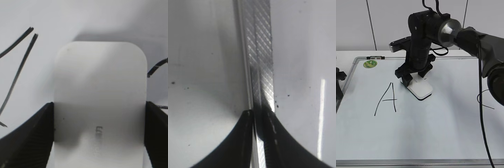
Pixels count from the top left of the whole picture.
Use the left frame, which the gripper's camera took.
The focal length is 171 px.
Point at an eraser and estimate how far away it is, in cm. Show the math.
Position in the image: (99, 80)
Opposite edges: (54, 104), (145, 104)
Size in pixels = 145 - 54 = 91 px
Real size ≈ 6.0 cm
Distance from the camera = focal length * real size / size in pixels = 171 * 6.0 / 91 = 11.3 cm
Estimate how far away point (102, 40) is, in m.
0.146
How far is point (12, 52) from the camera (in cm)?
14.9
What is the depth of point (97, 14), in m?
0.143
